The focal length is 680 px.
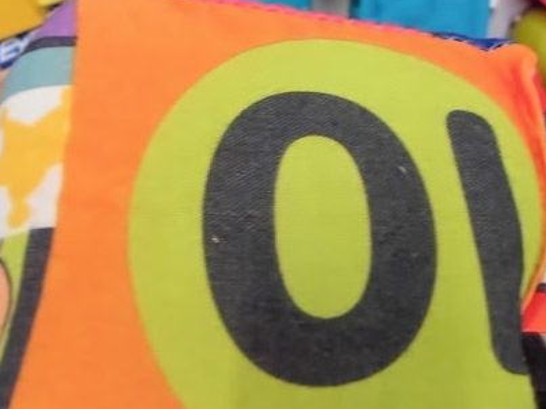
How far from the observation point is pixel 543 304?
12.97 inches

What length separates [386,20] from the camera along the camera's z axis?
0.288 meters

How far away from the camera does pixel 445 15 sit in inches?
11.28

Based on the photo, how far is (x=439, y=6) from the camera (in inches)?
11.26

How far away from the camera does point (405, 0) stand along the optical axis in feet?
0.935

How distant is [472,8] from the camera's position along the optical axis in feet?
0.936
